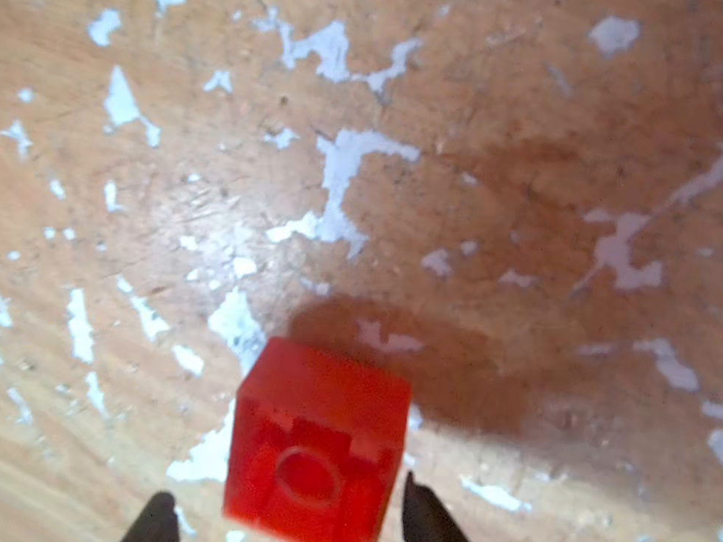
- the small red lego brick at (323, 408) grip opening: 32 millimeters.
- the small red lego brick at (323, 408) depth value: 97 millimeters.
